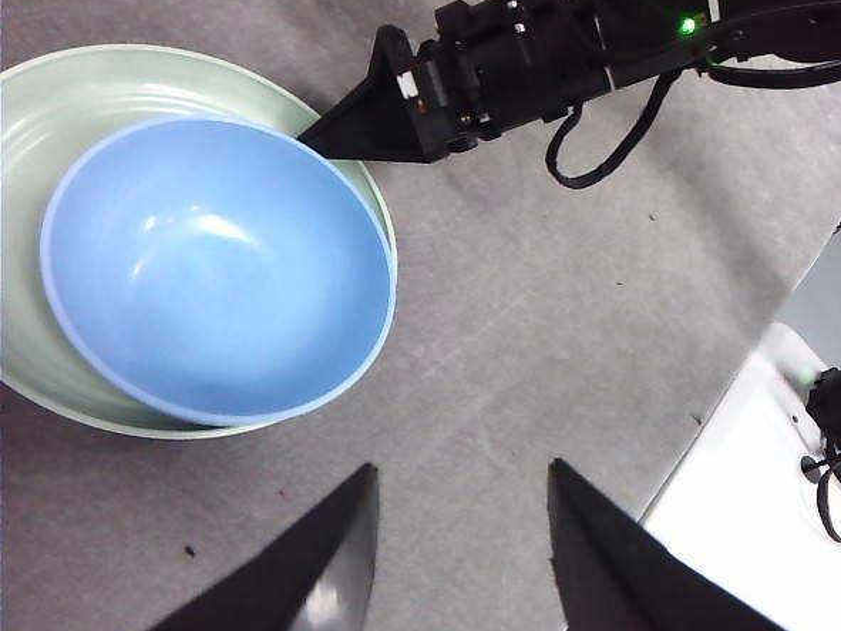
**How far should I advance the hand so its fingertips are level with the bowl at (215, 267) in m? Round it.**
0.19 meters

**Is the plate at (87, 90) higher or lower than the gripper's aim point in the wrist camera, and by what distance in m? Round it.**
Up: 0.07 meters

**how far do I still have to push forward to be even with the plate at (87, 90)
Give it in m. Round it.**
0.21 meters

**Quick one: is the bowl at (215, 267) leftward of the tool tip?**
Yes

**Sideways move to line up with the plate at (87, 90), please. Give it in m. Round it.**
Left: 0.17 meters

